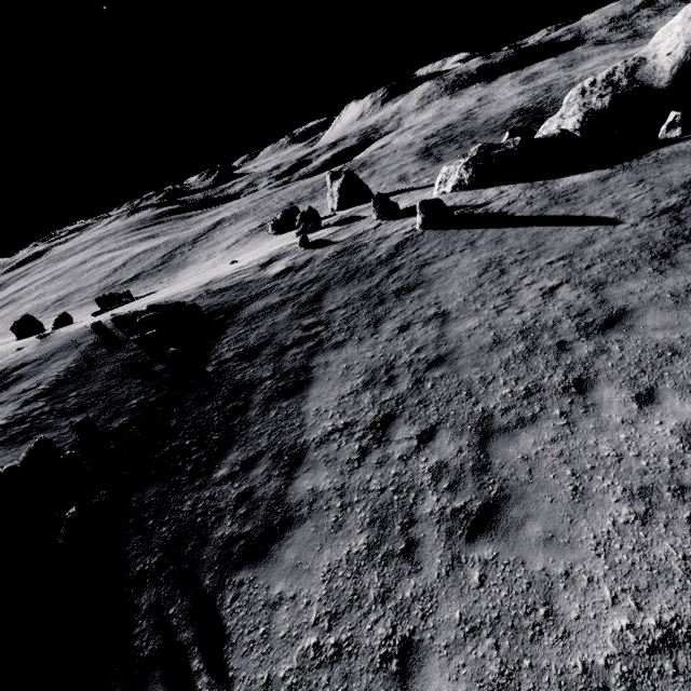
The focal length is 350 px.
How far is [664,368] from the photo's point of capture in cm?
688

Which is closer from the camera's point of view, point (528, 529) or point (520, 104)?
point (528, 529)

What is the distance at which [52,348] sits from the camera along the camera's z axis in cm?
1548

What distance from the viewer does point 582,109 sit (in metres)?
24.3

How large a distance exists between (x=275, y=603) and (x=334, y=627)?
1.10 m

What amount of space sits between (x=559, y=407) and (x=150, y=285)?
5577cm

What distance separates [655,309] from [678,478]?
4622mm

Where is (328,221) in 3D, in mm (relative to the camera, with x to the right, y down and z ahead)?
(-1642, -12132, 33906)

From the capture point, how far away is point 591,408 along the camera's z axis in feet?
21.9

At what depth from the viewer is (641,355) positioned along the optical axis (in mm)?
7270

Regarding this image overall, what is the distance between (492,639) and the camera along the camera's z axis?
4.53 meters

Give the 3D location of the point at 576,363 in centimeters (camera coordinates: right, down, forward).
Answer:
(509, 39, 763)

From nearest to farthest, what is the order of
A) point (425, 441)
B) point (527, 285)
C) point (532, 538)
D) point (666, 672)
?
point (666, 672)
point (532, 538)
point (425, 441)
point (527, 285)

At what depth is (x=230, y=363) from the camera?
11492 mm

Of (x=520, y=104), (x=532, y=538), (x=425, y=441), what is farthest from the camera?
(x=520, y=104)

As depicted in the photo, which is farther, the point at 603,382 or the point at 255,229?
the point at 255,229

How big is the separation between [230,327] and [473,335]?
9266 mm

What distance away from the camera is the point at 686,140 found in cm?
1688

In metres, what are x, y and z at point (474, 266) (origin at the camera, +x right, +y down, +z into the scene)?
(4.59, -2.82, 12.30)

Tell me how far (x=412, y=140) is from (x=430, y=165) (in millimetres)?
26656

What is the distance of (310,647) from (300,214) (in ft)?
104

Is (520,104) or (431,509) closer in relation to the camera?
(431,509)

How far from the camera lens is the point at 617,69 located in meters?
24.1
